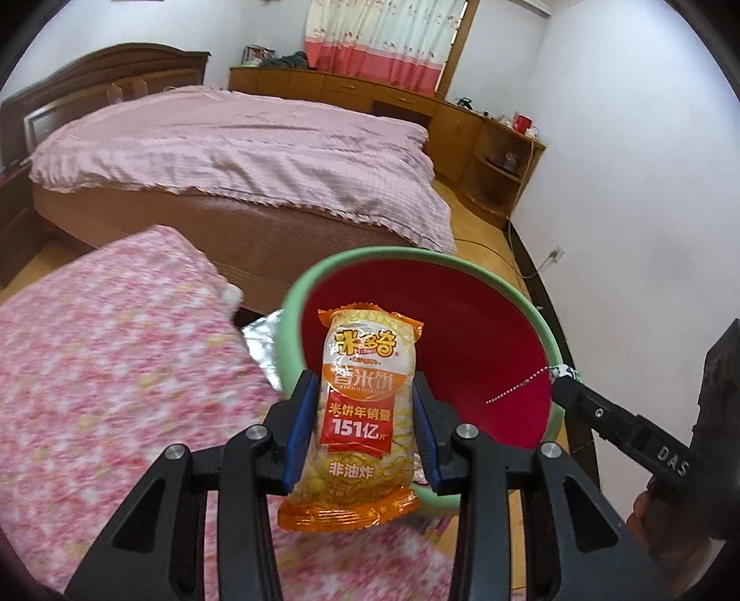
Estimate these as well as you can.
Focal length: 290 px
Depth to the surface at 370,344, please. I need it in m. It's 0.114 metres away.
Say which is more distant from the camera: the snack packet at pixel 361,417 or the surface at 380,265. That would be the surface at 380,265.
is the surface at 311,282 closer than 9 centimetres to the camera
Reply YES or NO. NO
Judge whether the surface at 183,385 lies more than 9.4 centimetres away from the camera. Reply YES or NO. YES
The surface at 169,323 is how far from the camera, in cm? 17.3 centimetres or so.
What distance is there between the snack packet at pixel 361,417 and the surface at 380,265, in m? Best guess: 0.193 metres.
